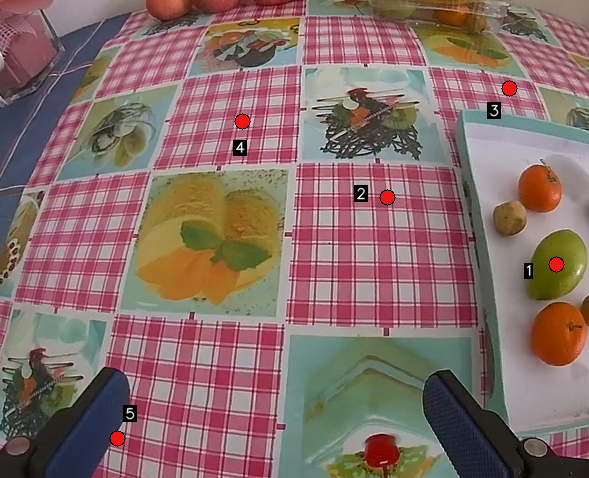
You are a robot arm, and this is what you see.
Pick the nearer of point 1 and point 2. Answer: Point 1.
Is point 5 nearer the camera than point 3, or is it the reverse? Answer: Point 5.
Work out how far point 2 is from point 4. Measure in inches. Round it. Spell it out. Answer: Six inches.
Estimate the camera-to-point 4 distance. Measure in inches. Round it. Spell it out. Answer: Twelve inches.
